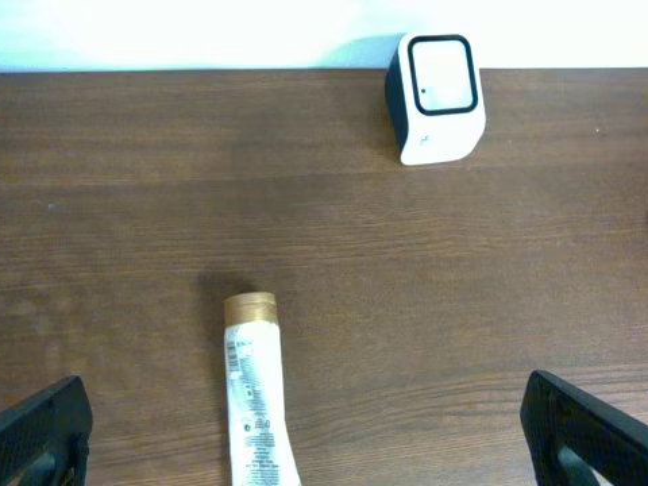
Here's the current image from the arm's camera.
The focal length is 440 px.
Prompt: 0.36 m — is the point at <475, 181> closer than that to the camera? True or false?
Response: False

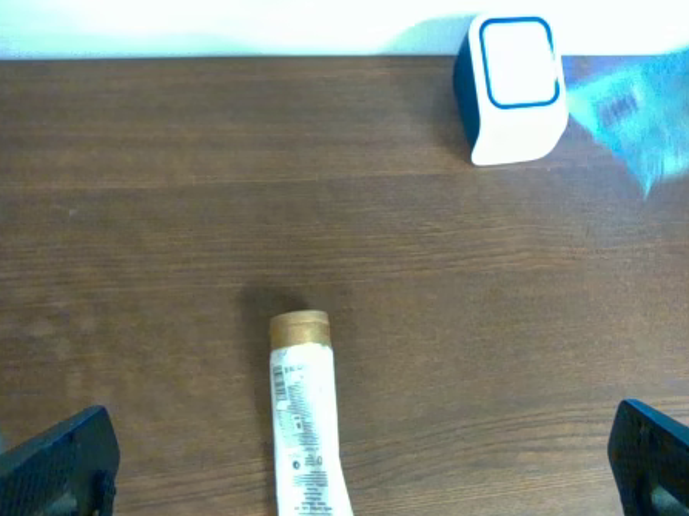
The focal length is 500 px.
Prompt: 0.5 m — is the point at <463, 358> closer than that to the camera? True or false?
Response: True

